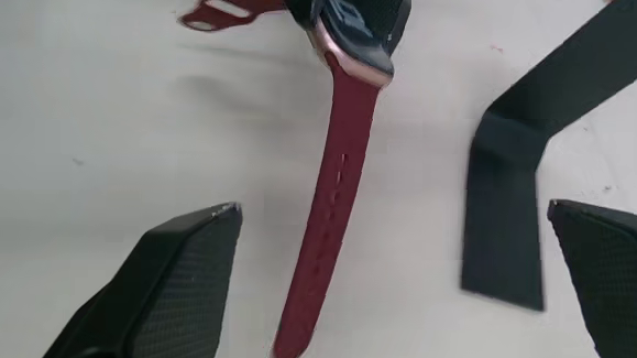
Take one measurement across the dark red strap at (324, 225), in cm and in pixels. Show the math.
Real size ~ 9.4 cm
Edges: (301, 354), (352, 78)
Apparent size = sqrt((352 - 301)**2 + (354 - 78)**2) = 281 px
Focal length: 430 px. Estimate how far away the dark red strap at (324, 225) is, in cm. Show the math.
Depth = focal length * real size / apparent size = 430 * 9.4 / 281 = 14.4 cm
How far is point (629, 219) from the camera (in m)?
0.078
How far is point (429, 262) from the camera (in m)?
0.225
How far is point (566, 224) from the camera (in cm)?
9.6
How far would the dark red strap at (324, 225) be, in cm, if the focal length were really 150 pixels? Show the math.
Depth = focal length * real size / apparent size = 150 * 9.4 / 281 = 5.0 cm
